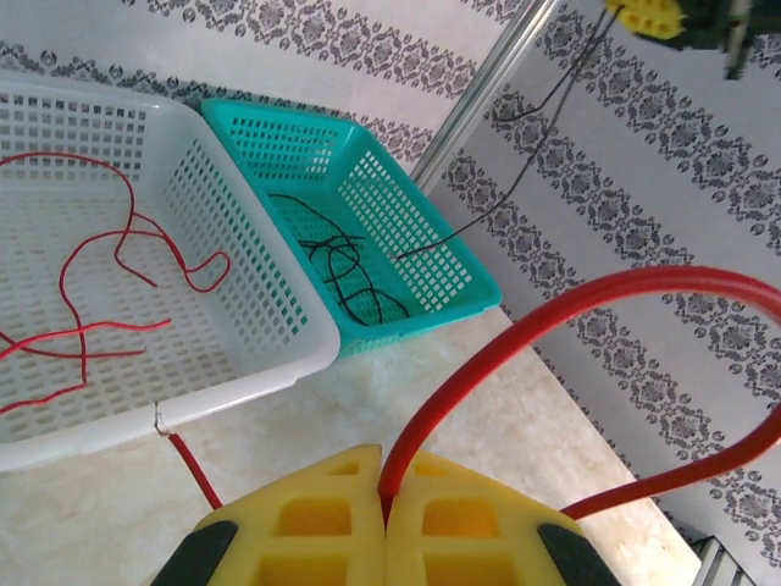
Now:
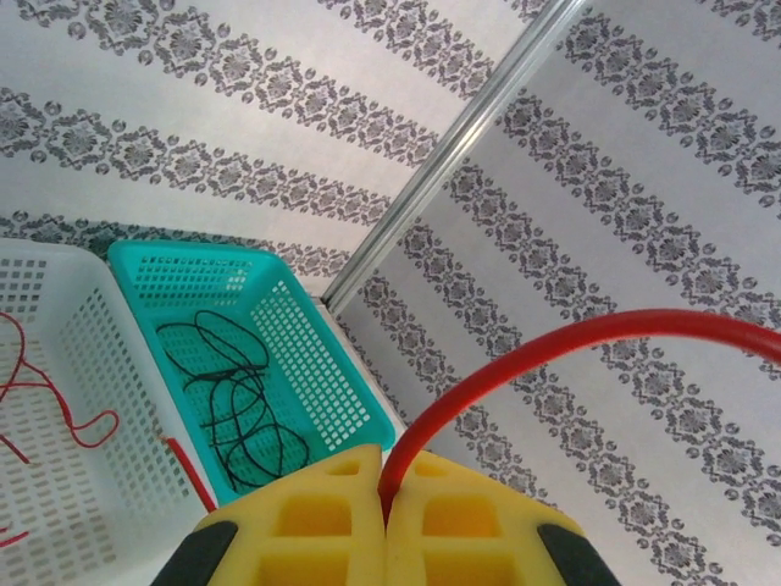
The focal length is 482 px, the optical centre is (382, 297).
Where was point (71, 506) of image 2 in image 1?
[195, 340]
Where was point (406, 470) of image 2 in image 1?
on the gripper
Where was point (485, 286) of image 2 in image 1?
[585, 149]
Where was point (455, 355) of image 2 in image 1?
[552, 230]
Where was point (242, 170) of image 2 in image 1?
[325, 21]
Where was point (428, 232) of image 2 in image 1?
[519, 99]
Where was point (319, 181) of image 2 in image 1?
[403, 39]
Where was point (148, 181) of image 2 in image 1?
[233, 32]
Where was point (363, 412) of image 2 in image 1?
[464, 273]
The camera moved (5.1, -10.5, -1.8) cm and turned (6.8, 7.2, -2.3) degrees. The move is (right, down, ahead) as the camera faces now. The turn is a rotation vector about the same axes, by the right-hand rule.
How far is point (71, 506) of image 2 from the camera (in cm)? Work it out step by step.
Match in image 1: (195, 340)
Lens distortion: small
With the camera's turn undone = (195, 340) rotated by (-6.8, -7.2, 2.3) degrees = (114, 394)
Shift in y = 394 - 506 = -112 px
Pixels from centre = 394 - 297 = 97 px
Depth = (focal length * move down - pixels from centre * move ahead) / shift = (482 * (-10.5) - 97 * (-1.8)) / (-112) = (-5061 - (-174.6)) / (-112) = -4886.4 / (-112) = 43.6 cm
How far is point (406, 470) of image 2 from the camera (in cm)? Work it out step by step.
Match in image 1: it moves with the camera, so can't triangulate
Depth by eye ≈ 7.7 cm
